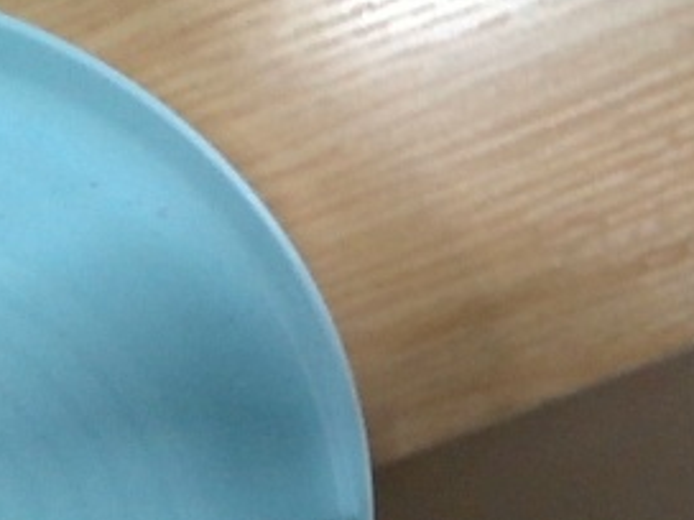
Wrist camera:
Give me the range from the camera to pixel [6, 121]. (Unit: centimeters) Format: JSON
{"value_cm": 16.2}
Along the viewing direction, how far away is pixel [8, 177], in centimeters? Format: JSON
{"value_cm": 16.3}
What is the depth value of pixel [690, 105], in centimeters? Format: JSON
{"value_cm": 15.2}
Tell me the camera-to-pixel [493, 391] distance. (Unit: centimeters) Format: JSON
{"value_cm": 16.0}
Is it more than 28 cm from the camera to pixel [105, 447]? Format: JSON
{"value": false}
